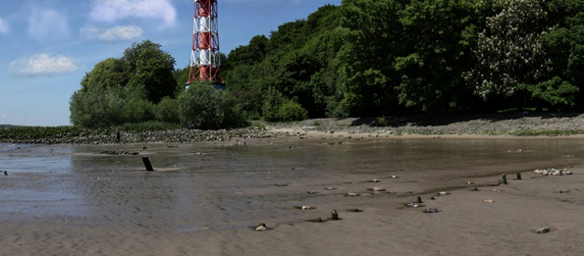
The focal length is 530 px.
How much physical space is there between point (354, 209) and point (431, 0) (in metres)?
37.4

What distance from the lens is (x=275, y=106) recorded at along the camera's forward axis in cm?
6510

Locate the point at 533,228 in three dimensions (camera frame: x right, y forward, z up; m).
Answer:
(3.69, 8.35, -1.53)

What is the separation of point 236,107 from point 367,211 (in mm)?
47988

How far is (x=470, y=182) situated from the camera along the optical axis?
13.9 m

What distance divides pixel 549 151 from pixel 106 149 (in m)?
25.5

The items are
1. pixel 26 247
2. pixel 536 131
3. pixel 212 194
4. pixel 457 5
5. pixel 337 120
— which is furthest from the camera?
pixel 337 120

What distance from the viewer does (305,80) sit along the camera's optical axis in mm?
66397

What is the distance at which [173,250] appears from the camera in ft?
24.9

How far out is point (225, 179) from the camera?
52.5ft

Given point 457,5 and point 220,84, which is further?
point 220,84

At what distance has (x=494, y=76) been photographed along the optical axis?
1717 inches

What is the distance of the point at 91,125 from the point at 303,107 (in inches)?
983

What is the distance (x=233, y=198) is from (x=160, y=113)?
165ft

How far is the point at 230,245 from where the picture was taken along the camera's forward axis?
7774mm

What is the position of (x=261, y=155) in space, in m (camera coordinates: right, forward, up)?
(-1.50, 25.67, -1.31)

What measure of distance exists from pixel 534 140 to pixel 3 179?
93.1 ft

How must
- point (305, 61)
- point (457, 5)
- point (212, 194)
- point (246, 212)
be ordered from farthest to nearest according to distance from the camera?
point (305, 61) → point (457, 5) → point (212, 194) → point (246, 212)

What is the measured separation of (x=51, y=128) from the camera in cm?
6568

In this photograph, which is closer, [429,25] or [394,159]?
[394,159]

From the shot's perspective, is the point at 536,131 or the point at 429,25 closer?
the point at 536,131

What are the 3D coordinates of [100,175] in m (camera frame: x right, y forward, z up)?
(-6.59, 18.09, -1.61)

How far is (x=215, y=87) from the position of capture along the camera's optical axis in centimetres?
5842
